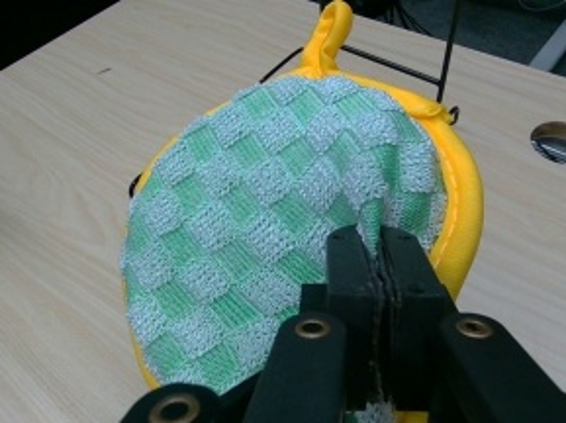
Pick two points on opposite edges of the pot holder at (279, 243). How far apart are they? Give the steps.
Physical size ~ 13.3 cm
Edges: (141, 366), (443, 107)
Apparent size = sqrt((443 - 141)**2 + (366 - 107)**2) = 398 px
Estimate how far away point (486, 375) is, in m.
0.060
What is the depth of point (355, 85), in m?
0.134
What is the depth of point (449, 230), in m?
0.129
